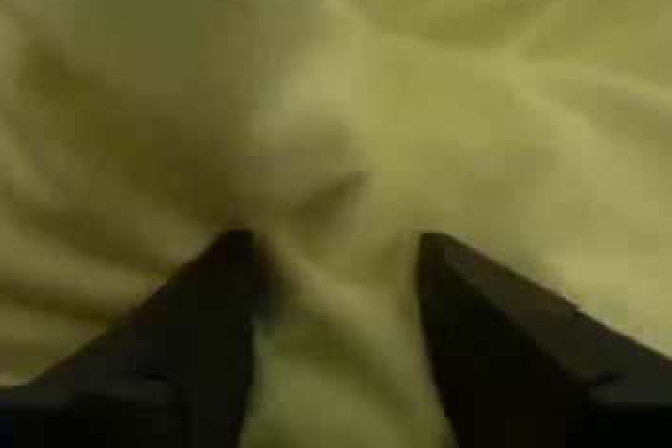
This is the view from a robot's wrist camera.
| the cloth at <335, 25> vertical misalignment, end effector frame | up 0.040 meters |
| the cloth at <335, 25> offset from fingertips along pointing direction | 0.006 meters |
